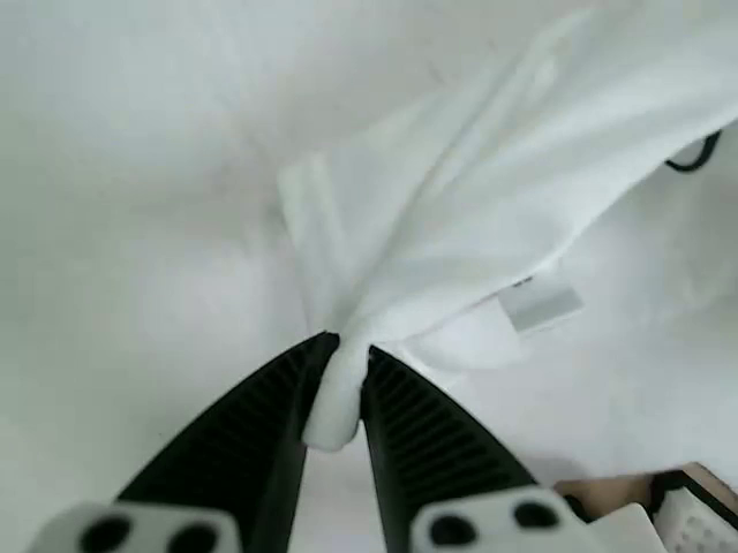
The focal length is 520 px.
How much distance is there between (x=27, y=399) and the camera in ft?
0.935

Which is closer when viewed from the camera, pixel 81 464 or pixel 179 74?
pixel 179 74

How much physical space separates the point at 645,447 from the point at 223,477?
240 millimetres

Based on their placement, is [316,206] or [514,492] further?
[316,206]

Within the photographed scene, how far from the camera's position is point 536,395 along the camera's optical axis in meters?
0.255

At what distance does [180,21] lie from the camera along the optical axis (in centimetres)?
22.1

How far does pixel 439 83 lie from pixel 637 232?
4.19 inches

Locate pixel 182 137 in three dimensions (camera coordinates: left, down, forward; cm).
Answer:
(8.3, -6.2, 23.4)

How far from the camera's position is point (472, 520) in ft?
0.244

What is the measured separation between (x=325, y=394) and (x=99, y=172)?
0.603 ft

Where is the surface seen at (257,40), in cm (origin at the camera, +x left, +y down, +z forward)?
(4.7, -9.9, 21.9)

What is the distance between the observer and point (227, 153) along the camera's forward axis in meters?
0.234

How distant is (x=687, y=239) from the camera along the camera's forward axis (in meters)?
0.226

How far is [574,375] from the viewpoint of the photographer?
9.84 inches

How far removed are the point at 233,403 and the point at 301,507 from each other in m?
0.210

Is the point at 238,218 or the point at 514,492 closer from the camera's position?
the point at 514,492

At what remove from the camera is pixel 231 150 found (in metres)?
0.234

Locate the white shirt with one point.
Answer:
(484, 220)
